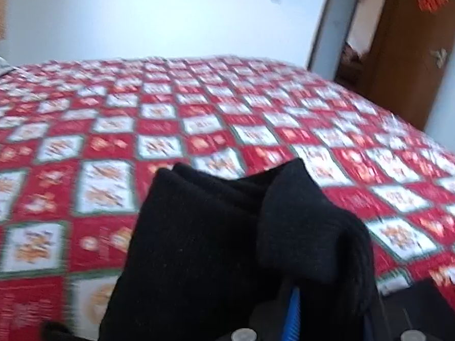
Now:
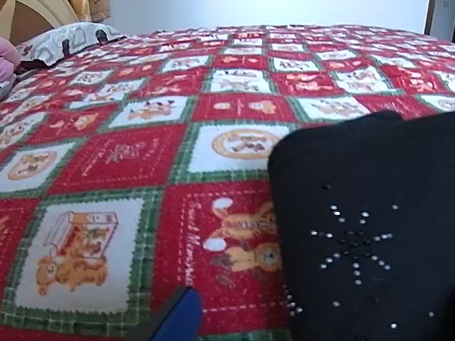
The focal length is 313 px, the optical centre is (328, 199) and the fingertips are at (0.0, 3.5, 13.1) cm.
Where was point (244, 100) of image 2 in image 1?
[108, 229]
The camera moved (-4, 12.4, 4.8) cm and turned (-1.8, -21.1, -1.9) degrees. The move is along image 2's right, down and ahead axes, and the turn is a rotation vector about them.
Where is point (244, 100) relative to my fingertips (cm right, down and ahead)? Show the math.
Same point in image 1: (108, 229)
Lens distortion: too large to triangulate
Estimated depth ≈ 31.2 cm
Right of the camera ≈ -9.0 cm
Down from the camera ≈ -10.5 cm
From the fingertips = (right, down, depth) − fingertips = (-9.0, -10.5, 31.2) − (0.0, 3.5, 13.1) = (-9.0, -14.0, 18.1) cm
Would closing now pinch that exact spot? no
